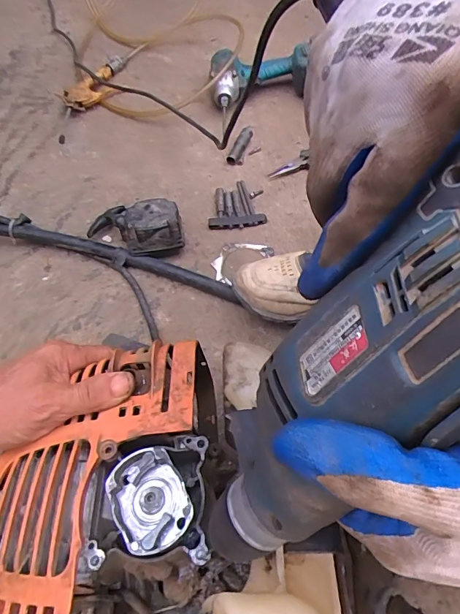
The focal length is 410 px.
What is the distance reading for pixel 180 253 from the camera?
628 millimetres

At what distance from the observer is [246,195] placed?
690mm

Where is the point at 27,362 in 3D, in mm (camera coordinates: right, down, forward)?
(-155, 43, 317)

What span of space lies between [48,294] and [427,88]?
0.587 meters

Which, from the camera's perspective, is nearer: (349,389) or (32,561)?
(349,389)

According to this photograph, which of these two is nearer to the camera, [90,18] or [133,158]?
[133,158]

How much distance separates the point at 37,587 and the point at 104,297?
16.20 inches

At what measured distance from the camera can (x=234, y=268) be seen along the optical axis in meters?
0.624

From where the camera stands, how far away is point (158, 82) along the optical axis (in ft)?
2.775

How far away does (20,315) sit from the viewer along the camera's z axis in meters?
0.597

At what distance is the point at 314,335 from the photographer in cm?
17.3

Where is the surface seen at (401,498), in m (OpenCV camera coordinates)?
(0.059, 0.065, 0.141)

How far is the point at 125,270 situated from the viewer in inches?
24.16

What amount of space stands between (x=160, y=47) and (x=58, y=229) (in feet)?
1.722

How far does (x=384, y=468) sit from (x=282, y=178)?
2.048 feet

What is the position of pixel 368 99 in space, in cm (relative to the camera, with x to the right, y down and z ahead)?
(5.1, -7.6, 15.2)

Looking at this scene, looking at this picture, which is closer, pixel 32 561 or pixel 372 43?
pixel 372 43

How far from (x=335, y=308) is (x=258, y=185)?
567mm

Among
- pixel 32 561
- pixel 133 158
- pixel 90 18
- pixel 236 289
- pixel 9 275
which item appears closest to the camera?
pixel 32 561

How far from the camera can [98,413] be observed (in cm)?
30.9

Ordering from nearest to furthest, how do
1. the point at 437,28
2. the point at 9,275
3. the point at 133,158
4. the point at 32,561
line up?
the point at 437,28 → the point at 32,561 → the point at 9,275 → the point at 133,158

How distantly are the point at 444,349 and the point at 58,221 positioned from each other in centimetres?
67.3

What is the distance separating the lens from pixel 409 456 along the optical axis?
144mm
